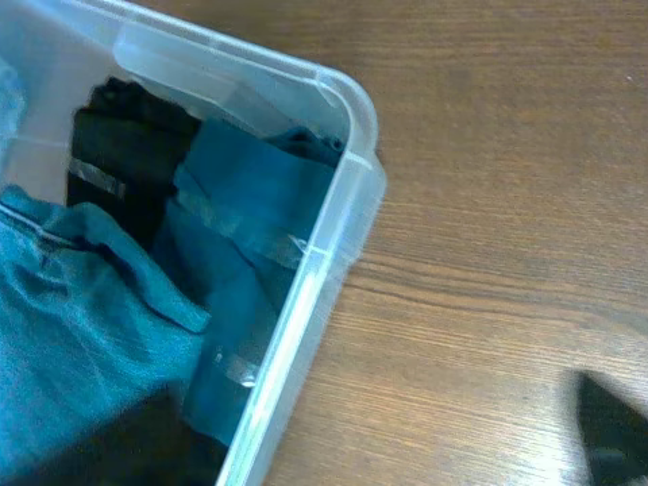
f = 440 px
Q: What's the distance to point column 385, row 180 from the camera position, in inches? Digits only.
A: 12.6
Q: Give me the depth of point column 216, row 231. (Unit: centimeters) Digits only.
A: 27.1
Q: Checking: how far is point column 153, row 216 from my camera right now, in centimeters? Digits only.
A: 31.3
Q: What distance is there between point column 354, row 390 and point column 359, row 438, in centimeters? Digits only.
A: 3.6
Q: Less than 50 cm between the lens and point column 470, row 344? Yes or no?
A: yes
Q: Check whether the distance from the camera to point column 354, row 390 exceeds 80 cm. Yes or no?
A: no
